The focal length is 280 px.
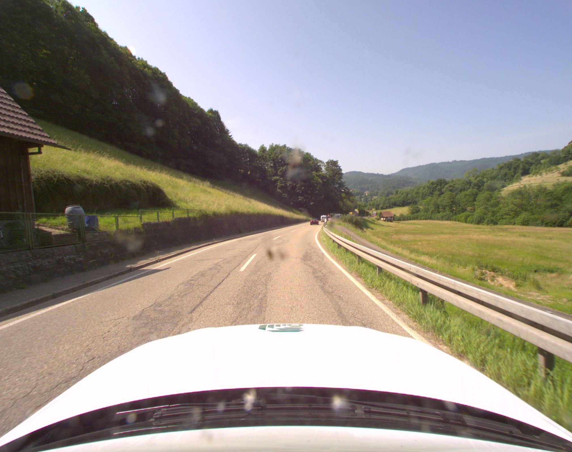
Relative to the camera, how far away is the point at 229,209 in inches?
1115

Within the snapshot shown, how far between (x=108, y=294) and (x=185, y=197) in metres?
20.5

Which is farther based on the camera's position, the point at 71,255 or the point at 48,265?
the point at 71,255

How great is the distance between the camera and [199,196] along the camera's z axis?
27286 millimetres

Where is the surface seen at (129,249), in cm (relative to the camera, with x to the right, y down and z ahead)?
(-646, 96, 1113)

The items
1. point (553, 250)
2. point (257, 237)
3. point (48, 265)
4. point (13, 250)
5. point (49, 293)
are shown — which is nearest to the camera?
point (49, 293)

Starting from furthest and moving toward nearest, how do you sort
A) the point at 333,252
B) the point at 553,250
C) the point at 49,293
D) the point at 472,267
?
the point at 553,250, the point at 472,267, the point at 333,252, the point at 49,293

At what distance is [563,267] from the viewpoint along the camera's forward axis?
39051mm

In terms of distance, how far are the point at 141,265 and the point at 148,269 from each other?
77 cm

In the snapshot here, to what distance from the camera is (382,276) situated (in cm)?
638

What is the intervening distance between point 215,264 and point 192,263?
3.76ft

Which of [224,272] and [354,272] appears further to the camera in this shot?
[224,272]

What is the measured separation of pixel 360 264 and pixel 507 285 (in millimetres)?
24835

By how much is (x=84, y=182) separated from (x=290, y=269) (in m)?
12.9

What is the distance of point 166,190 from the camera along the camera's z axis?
929 inches

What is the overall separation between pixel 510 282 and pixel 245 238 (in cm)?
2425

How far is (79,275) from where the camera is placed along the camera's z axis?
307 inches

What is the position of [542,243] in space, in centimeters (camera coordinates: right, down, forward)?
(5138, 345, 5741)

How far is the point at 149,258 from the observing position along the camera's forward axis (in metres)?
11.4

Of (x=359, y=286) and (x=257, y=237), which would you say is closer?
(x=359, y=286)

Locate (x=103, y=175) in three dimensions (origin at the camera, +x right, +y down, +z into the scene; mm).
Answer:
(-12715, -3466, 18653)

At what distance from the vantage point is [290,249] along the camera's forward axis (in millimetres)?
13668

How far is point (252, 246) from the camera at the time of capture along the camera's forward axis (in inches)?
611
